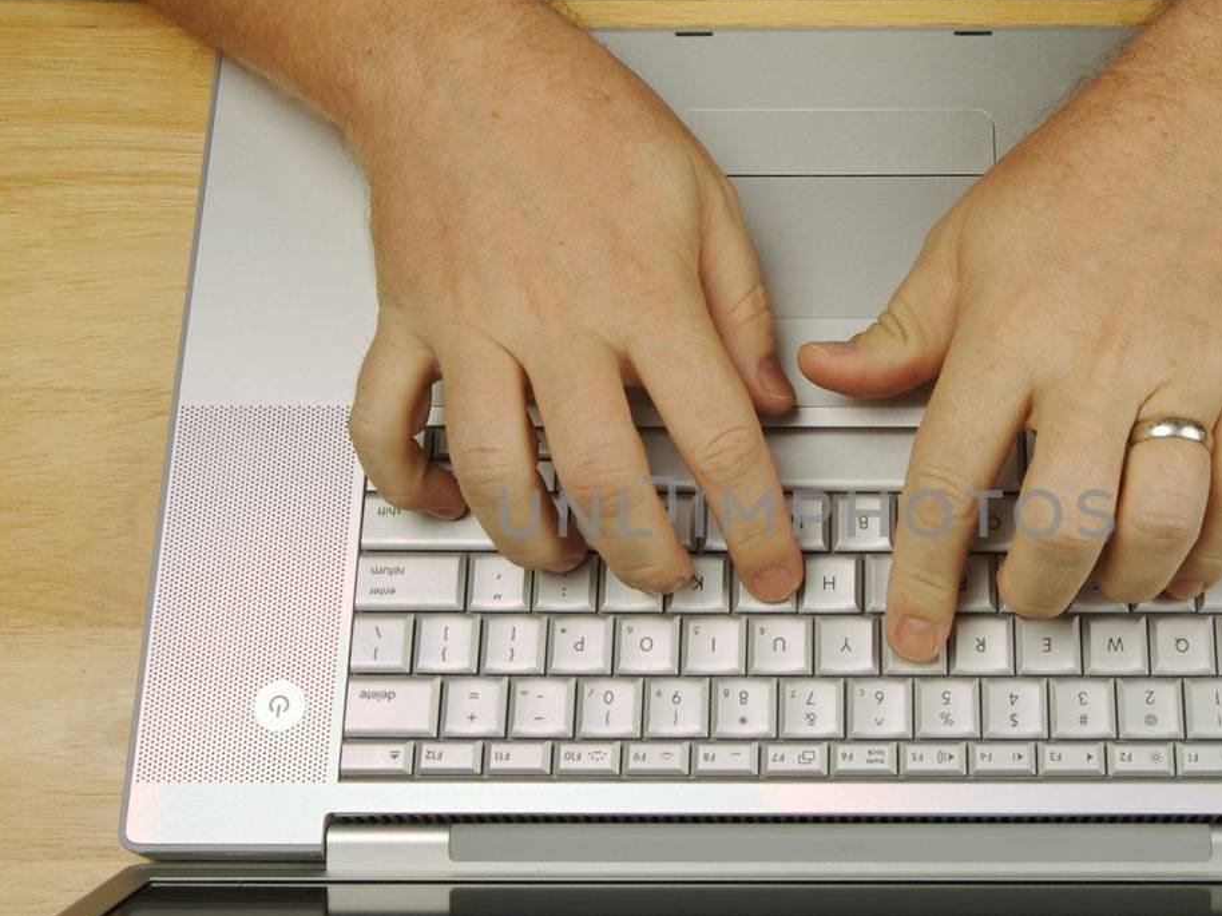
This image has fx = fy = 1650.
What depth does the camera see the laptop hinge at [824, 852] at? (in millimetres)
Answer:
I'd estimate 457 millimetres.
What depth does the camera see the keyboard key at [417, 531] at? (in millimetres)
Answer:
I'd estimate 485 millimetres.
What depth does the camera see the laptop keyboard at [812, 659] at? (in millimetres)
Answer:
I'd estimate 469 millimetres.
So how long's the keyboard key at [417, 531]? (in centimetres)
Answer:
3.8 centimetres, roughly.
